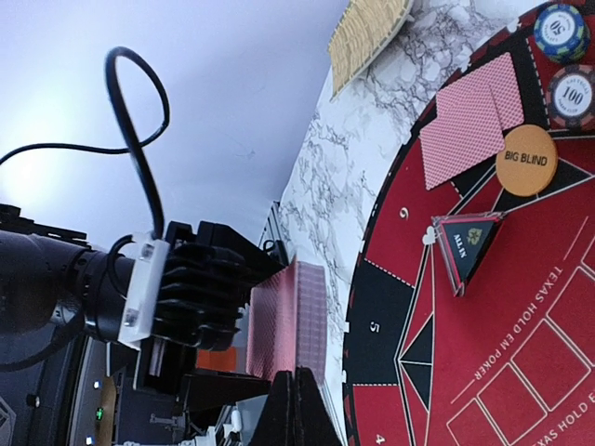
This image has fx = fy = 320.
As the crow flies, point 417,18 to the orange BIG BLIND disc at pixel 526,160 is 0.23 m.
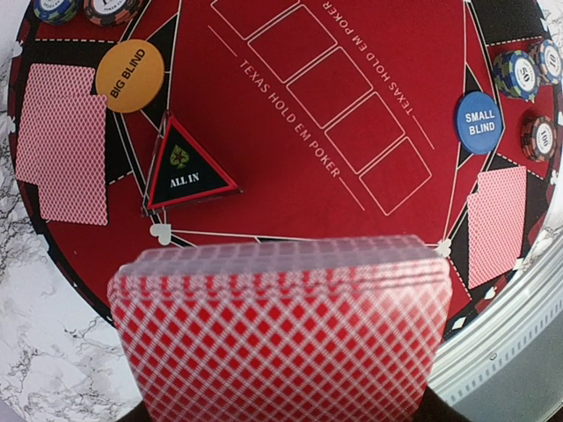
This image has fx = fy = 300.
As the crow flies, the orange big blind disc at pixel 128,76 to the blue small blind disc at pixel 480,122 is 0.25 m.
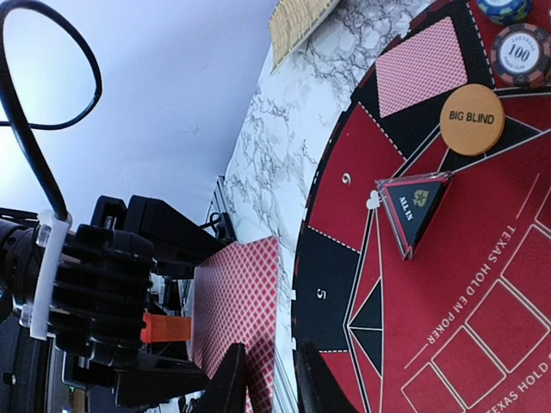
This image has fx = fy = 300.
As the crow flies, the orange Big Blind disc at pixel 471,119 to point 346,158 is 0.13 m.
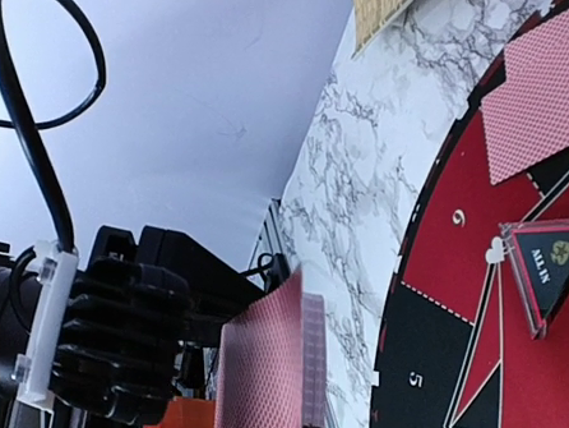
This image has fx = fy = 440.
As the crow flies, point 54,211 to point 522,316 is 0.22 m.
